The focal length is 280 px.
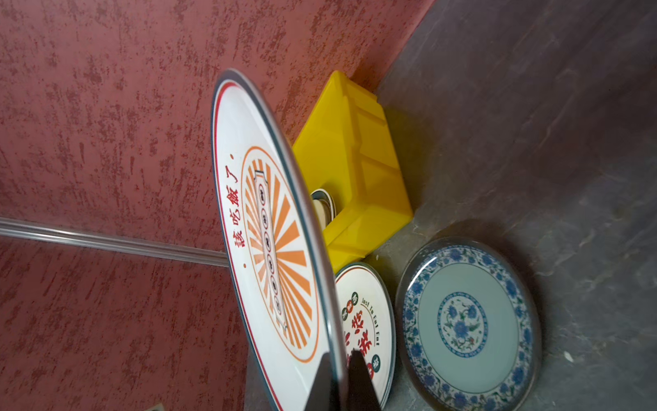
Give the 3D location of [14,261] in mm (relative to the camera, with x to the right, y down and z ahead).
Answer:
(-832, 140, 755)

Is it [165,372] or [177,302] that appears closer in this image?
[165,372]

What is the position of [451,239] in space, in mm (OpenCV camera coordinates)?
(123, 32, 272)

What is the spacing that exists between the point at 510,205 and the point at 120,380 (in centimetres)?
95.7

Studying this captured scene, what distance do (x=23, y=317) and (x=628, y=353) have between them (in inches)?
43.44

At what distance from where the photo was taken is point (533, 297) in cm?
21.1

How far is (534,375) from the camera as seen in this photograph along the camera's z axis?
0.186 metres

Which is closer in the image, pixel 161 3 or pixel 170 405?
pixel 161 3

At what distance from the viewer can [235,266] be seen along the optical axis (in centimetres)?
22.3

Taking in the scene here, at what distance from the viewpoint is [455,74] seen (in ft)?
1.114

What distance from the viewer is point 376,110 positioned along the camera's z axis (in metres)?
0.442

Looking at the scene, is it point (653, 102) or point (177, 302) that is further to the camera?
point (177, 302)

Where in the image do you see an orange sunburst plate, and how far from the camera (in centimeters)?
(273, 236), 15.6 centimeters

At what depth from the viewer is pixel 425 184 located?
0.344 meters

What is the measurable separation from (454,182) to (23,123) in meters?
0.774

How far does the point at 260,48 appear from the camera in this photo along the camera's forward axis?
0.472 m

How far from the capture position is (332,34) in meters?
0.464

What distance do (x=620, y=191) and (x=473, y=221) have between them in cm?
10.9
